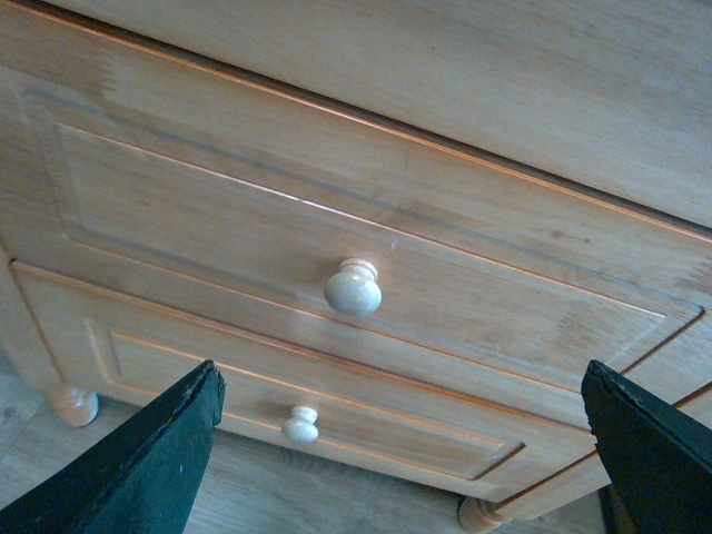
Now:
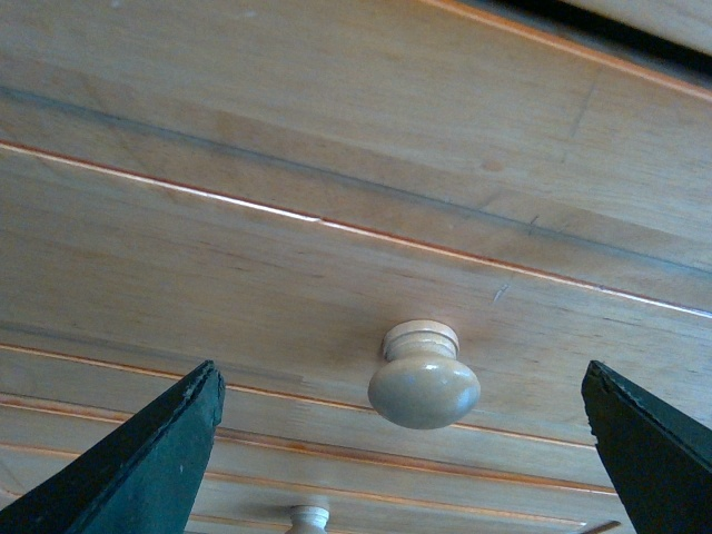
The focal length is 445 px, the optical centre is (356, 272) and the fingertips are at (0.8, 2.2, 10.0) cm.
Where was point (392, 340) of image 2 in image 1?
[340, 267]
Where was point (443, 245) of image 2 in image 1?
[360, 215]
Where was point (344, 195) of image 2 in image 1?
[312, 188]
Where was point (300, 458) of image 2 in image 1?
[296, 360]
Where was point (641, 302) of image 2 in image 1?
[467, 255]
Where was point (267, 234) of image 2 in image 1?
[277, 205]
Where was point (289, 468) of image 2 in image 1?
[289, 368]
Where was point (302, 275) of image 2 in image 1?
[293, 227]
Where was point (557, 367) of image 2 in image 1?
[437, 295]
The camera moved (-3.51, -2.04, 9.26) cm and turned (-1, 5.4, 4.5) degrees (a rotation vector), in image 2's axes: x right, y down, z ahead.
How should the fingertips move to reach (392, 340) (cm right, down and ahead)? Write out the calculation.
In image 1: (340, 267)
Lens distortion: small
Corrected for the turn = (340, 267) rotated by (1, -5.4, -4.5) degrees = (297, 262)
Disparity in x = 297 - 392 = -95 px
Pixels from centre = 297 - 356 = -59 px
Depth = (focal length * move right - pixels from centre * move ahead) / disparity = (445 * (-3.51) - (-59) * 9.26) / (-95) = (-1561.95 - (-546.34)) / (-95) = -1015.61 / (-95) = 10.7 cm
Right of the camera = (x - centre x) * depth / focal length = (392 - 356) * 10.7 / 445 = 0.9 cm
Down from the camera = (y - centre y) * depth / focal length = (340 - 272) * 10.7 / 445 = 1.6 cm
Offset = (right, down, depth) - fingertips = (0.9, 1.6, 10.7) - (0.8, 2.2, 10.0) = (0.1, -0.6, 0.7) cm
Between the fingers? maybe
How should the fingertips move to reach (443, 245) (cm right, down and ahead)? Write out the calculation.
In image 1: (360, 215)
Lens distortion: small
Corrected for the turn = (360, 215) rotated by (1, -5.4, -4.5) degrees = (313, 208)
Disparity in x = 313 - 443 = -130 px
Pixels from centre = 313 - 356 = -43 px
Depth = (focal length * move right - pixels from centre * move ahead) / disparity = (445 * (-3.51) - (-43) * 9.26) / (-130) = (-1561.95 - (-398.18)) / (-130) = -1163.77 / (-130) = 9.0 cm
Right of the camera = (x - centre x) * depth / focal length = (443 - 356) * 9.0 / 445 = 1.8 cm
Down from the camera = (y - centre y) * depth / focal length = (245 - 272) * 9.0 / 445 = -0.5 cm
Offset = (right, down, depth) - fingertips = (1.8, -0.5, 9.0) - (0.8, 2.2, 10.0) = (1.0, -2.7, -1.0) cm
Between the fingers? no
